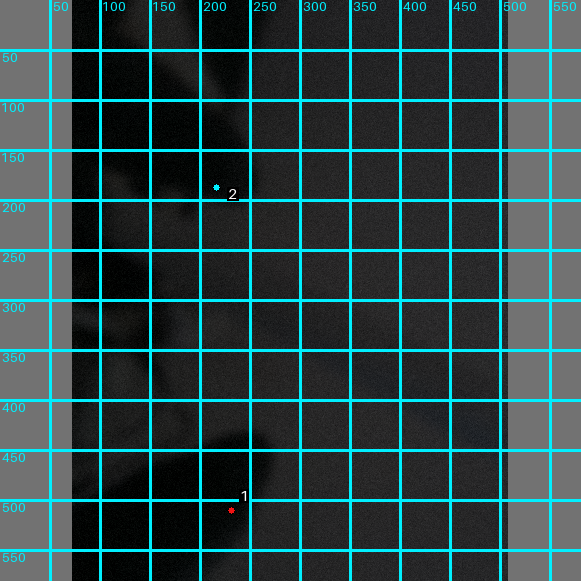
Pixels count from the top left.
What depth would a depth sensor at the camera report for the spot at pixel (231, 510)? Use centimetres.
7.3
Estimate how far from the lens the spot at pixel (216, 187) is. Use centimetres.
8.5
